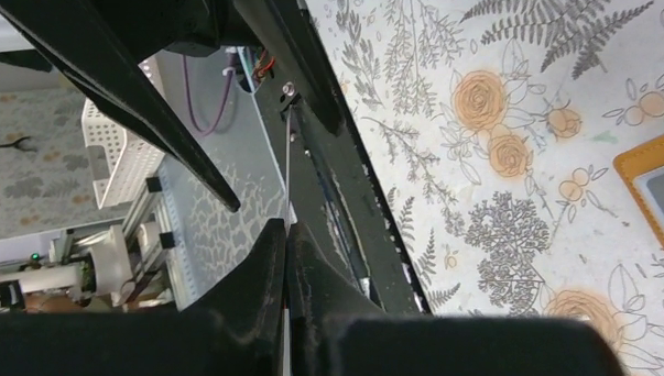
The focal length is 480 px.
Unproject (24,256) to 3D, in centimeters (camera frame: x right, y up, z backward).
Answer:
(-168.6, -38.0, -248.3)

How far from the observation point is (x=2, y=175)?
6.515 feet

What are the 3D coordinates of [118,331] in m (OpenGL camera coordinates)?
(-0.015, -0.010, -0.032)

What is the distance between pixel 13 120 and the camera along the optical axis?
207.2cm

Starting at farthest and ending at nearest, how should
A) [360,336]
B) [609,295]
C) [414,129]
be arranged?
[414,129], [609,295], [360,336]

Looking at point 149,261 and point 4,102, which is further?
point 4,102

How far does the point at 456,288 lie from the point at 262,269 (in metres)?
0.283

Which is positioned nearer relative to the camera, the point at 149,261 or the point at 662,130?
the point at 662,130

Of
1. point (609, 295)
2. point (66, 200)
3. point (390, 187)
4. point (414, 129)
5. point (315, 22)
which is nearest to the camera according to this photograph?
point (609, 295)

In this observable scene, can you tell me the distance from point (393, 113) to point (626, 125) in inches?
6.45

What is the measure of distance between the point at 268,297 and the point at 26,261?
2.948 meters

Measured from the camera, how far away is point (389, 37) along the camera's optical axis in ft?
1.221

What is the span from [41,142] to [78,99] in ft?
0.926

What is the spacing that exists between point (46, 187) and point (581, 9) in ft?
7.462

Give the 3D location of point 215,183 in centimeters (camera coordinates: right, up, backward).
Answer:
(-3.8, 0.2, -15.3)

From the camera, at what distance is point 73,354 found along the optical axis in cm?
3.1

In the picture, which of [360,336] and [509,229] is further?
[509,229]

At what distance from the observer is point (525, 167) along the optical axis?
30.1 centimetres

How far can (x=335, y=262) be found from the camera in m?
0.460

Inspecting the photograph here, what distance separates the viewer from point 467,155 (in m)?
0.332

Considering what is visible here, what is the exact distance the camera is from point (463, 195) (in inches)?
13.37

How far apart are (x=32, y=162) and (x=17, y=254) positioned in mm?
735

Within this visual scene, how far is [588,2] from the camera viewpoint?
260mm
